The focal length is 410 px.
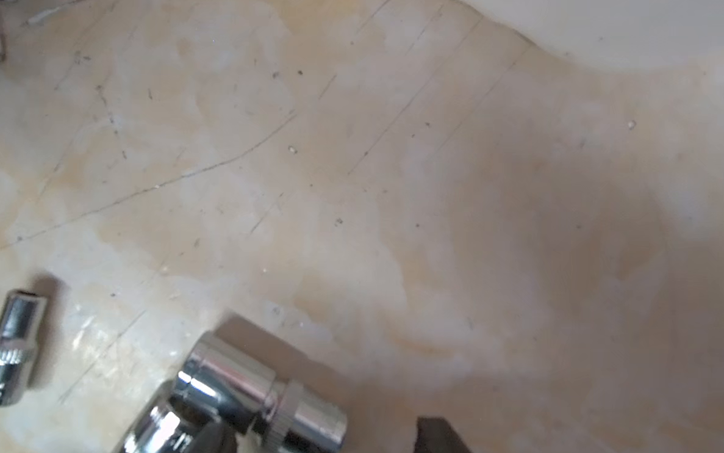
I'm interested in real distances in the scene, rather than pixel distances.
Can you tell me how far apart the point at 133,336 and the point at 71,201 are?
40 millimetres

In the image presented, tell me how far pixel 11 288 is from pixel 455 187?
127mm

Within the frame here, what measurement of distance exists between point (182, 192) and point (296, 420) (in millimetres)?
65

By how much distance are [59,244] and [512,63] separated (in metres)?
0.138

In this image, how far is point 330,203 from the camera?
116 millimetres

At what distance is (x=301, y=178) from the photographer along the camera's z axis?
0.378 ft

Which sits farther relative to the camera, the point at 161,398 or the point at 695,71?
the point at 695,71

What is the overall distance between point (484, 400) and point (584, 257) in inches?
1.85

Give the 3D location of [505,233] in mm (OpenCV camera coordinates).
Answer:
(40, 2, 121)

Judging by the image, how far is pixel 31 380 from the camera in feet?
0.340

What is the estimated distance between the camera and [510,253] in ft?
0.398

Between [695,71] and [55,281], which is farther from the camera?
[695,71]

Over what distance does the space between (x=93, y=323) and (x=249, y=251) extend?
0.154ft

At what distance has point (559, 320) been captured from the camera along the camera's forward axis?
12.2cm

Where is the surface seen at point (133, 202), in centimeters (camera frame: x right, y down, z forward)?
(-6.5, -0.6, 10.9)

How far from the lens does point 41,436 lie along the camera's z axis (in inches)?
4.08

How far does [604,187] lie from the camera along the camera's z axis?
125 mm

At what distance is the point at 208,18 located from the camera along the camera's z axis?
0.374ft

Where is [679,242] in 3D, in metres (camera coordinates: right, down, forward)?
(0.089, 0.004, 0.127)

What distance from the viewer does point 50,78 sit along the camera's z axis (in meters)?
0.108

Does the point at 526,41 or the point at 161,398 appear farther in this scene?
the point at 526,41
